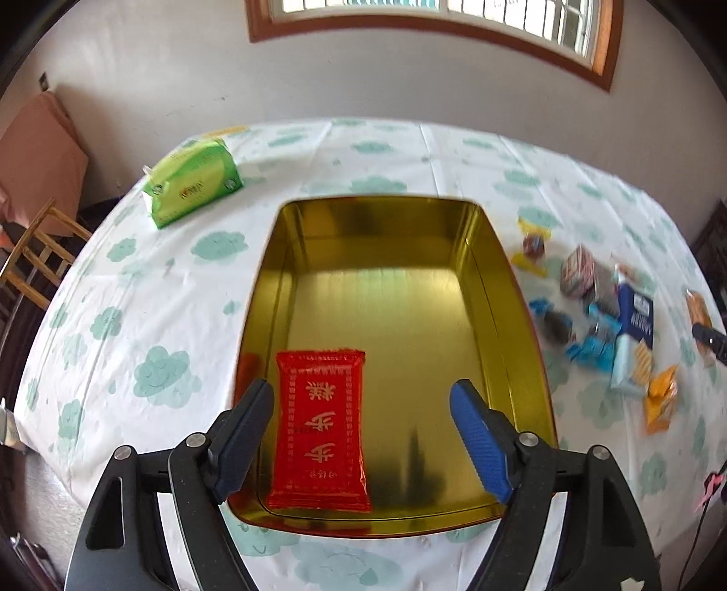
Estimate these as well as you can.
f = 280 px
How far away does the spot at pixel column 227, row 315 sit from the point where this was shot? 22 cm.
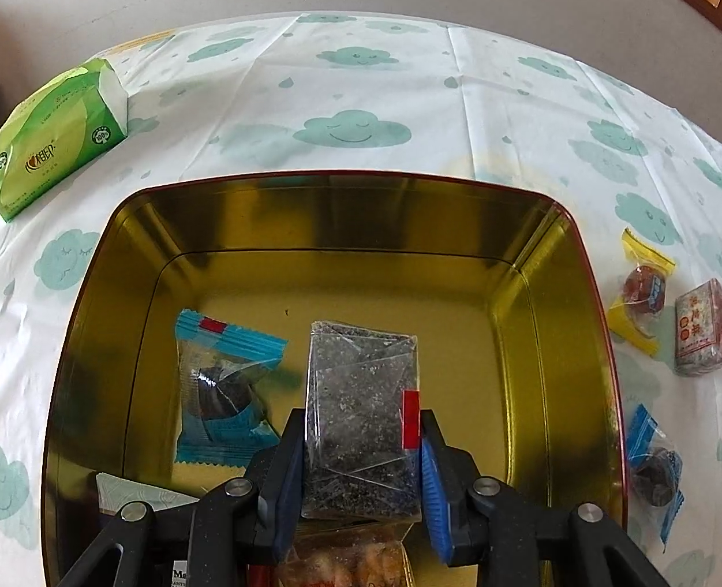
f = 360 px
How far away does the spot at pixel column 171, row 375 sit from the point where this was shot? 13 cm.
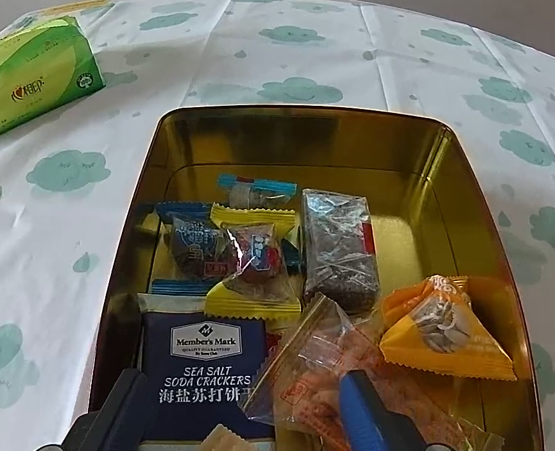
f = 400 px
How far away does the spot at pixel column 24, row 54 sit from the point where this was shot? 27 cm.
